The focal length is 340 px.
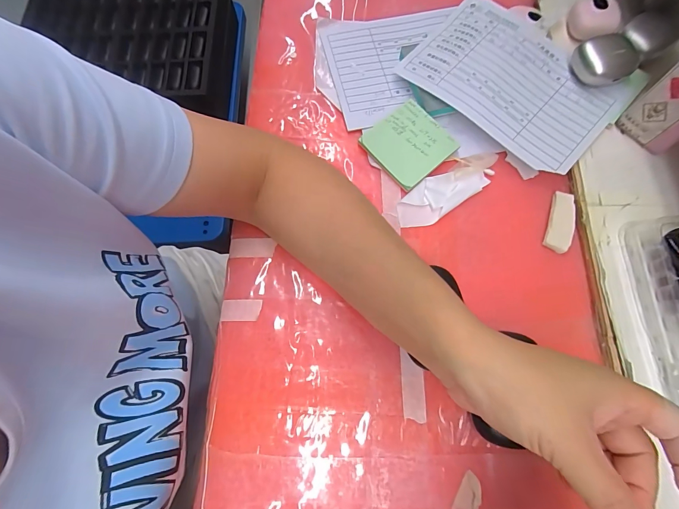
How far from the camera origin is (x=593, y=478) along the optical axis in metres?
0.160

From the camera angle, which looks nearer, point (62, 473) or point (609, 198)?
point (62, 473)

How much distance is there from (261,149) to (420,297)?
165 mm

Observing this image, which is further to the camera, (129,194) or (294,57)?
(294,57)

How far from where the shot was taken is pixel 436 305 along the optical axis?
208 mm

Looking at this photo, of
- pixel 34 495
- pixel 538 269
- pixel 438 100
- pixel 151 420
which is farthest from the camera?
pixel 438 100

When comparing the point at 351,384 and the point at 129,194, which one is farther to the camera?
the point at 351,384

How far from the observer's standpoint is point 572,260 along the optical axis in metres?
0.327

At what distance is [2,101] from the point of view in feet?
0.463

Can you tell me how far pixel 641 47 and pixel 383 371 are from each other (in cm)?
44.0

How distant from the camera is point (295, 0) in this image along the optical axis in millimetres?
426

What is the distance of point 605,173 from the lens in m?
0.340

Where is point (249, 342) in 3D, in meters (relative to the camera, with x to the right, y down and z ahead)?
(-0.081, 0.079, 0.303)

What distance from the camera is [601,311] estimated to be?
0.993 feet

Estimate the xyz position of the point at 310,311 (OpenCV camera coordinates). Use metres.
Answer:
(-0.027, 0.053, 0.313)

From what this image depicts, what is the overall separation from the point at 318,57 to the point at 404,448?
41.9 centimetres

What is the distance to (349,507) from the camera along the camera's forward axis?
27.0 centimetres

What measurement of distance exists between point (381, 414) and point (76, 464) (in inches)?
8.25

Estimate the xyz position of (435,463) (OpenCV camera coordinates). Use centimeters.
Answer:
(8.0, 17.3, 28.0)

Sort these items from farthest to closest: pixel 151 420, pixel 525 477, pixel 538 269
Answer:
pixel 538 269 → pixel 525 477 → pixel 151 420

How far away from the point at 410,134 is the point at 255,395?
296 millimetres

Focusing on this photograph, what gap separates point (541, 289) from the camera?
1.043 feet

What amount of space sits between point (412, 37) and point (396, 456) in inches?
17.45
